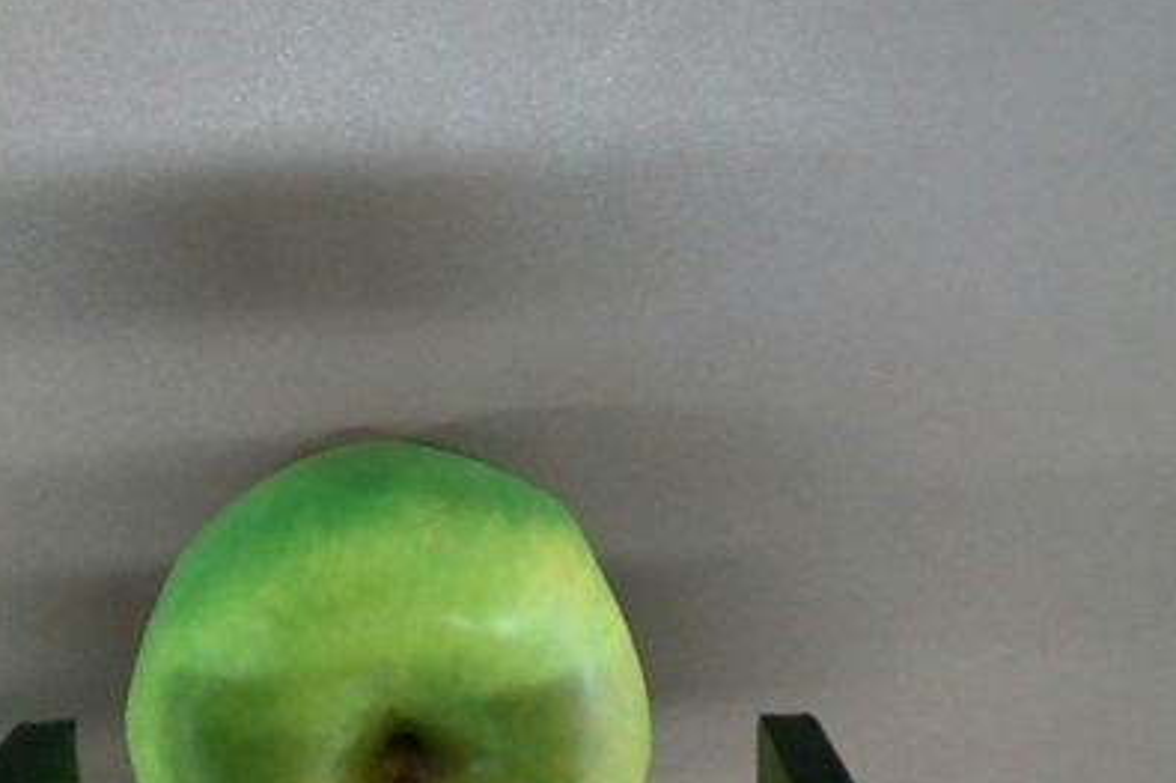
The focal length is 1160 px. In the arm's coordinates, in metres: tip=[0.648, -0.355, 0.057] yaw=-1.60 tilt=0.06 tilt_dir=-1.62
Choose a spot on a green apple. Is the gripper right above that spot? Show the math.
Green apple: at (385, 716)
Going straight down, the gripper lands at: (419, 734)
Error right in the image ≈ -0.005 m
Error up in the image ≈ 0.003 m
Image right, in the arm's axes = (cos(yaw), sin(yaw)) = (cos(-1.60), sin(-1.60)) = (-0.029, -1.000)
Image up, in the arm's axes = (-sin(yaw), cos(yaw)) = (1.000, -0.029)
Move = error right × image right + error up × image up = -0.005 × (-0.029, -1.000) + 0.003 × (1.000, -0.029) = (0.003, 0.005) m
New position = tip + move = (0.648, -0.355) + (0.003, 0.005) = (0.651, -0.350) m
Distance to move = √(0.003² + 0.005²) = 0.006 m
Lined up (within 0.02 m)? 0.006 < 0.02, so yes
